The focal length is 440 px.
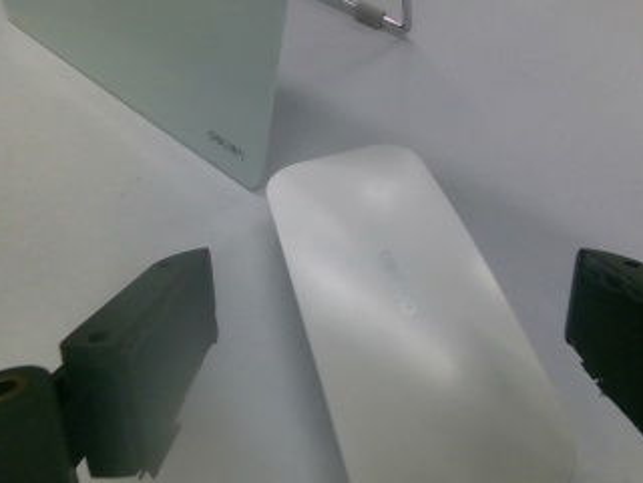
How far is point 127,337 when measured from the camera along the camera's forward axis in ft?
0.22

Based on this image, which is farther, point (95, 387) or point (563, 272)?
point (563, 272)

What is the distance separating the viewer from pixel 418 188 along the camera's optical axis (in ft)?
0.56

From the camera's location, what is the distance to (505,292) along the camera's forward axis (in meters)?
0.16

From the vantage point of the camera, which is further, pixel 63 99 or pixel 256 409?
pixel 63 99

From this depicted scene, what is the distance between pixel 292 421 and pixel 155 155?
0.444 ft

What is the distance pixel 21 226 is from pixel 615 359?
211 mm

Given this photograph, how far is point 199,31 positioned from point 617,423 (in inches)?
7.93

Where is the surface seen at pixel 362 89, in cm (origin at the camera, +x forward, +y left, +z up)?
(23.0, -2.2, 8.0)

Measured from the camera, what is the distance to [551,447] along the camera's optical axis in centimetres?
12.1

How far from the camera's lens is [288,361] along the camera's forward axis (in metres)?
0.15

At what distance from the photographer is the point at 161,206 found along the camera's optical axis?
190 millimetres

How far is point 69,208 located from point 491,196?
0.595 feet

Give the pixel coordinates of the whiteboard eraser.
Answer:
(410, 310)

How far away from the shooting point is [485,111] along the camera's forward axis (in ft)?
0.71

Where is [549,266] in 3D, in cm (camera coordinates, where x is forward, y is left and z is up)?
(16.7, -9.1, -1.0)

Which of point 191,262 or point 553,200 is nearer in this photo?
point 191,262

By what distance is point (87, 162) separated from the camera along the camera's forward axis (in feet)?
0.68
